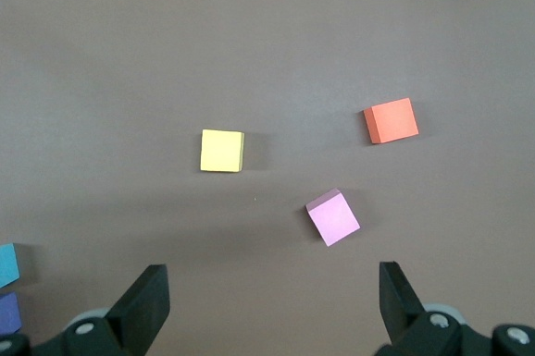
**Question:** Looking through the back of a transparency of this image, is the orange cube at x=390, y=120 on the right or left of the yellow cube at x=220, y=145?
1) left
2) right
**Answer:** 1

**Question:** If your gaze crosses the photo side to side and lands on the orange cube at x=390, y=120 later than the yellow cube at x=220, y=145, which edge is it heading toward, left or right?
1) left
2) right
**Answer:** 2

